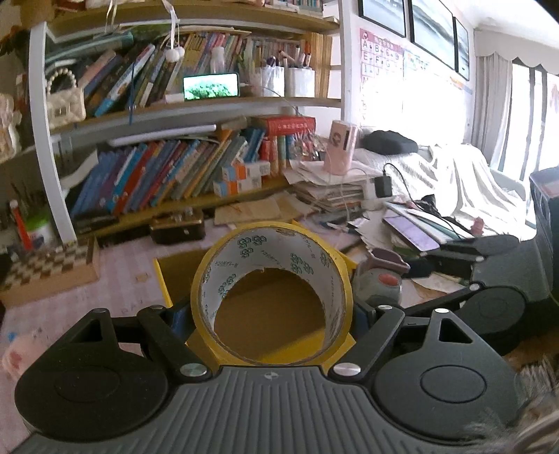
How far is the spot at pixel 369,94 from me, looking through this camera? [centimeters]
128.3 centimeters

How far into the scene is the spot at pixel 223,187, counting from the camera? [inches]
30.2 inches

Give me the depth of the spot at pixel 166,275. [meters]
0.357 meters

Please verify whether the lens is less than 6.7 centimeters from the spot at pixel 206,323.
No

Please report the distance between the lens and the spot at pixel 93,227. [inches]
23.0 inches

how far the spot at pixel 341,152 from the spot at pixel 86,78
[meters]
0.746 meters

